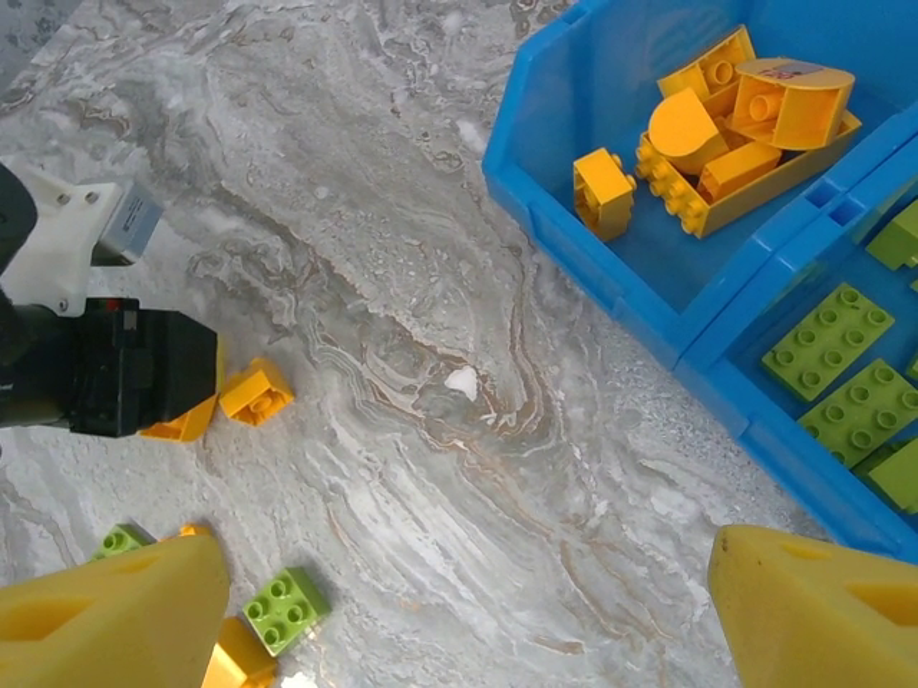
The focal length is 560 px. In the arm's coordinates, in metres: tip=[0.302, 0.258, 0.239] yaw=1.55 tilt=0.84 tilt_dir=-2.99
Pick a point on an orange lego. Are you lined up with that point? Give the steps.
Orange lego: pixel (256, 393)
Spot straight below the gripper: (547, 565)
Offset right in the picture ≈ -0.160 m
Offset up in the picture ≈ 0.097 m
Picture right, in the arm's axes = (cos(yaw), sin(yaw)) = (cos(1.55), sin(1.55)) = (0.021, 1.000)
Picture up, in the arm's axes = (-sin(yaw), cos(yaw)) = (-1.000, 0.021)
Move = offset right × picture right + offset up × picture up = -0.160 × (0.021, 1.000) + 0.097 × (-1.000, 0.021) = (-0.100, -0.158) m
New position = tip + move = (0.302, 0.258) + (-0.100, -0.158) = (0.202, 0.100) m
Distance to move = √((-0.100)² + (-0.158)²) = 0.187 m
Lined up (within 0.02 m)? 0.187 ≥ 0.02, so no
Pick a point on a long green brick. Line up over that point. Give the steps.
Long green brick: pixel (875, 404)
Spot straight below the gripper: (547, 565)
Offset right in the picture ≈ 0.170 m
Offset up in the picture ≈ 0.072 m
Picture right, in the arm's axes = (cos(yaw), sin(yaw)) = (cos(1.55), sin(1.55)) = (0.021, 1.000)
Picture up, in the arm's axes = (-sin(yaw), cos(yaw)) = (-1.000, 0.021)
Move = offset right × picture right + offset up × picture up = 0.170 × (0.021, 1.000) + 0.072 × (-1.000, 0.021) = (-0.068, 0.172) m
New position = tip + move = (0.302, 0.258) + (-0.068, 0.172) = (0.234, 0.430) m
Distance to move = √((-0.068)² + 0.172²) = 0.185 m
Already lined up (within 0.02 m)? 0.185 ≥ 0.02, so no
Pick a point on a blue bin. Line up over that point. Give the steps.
Blue bin: pixel (581, 93)
Spot straight below the gripper: (547, 565)
Offset right in the picture ≈ 0.041 m
Offset up in the picture ≈ 0.240 m
Picture right, in the arm's axes = (cos(yaw), sin(yaw)) = (cos(1.55), sin(1.55)) = (0.021, 1.000)
Picture up, in the arm's axes = (-sin(yaw), cos(yaw)) = (-1.000, 0.021)
Move = offset right × picture right + offset up × picture up = 0.041 × (0.021, 1.000) + 0.240 × (-1.000, 0.021) = (-0.239, 0.046) m
New position = tip + move = (0.302, 0.258) + (-0.239, 0.046) = (0.063, 0.304) m
Distance to move = √((-0.239)² + 0.046²) = 0.243 m
Already lined up (within 0.02 m)? 0.243 ≥ 0.02, so no
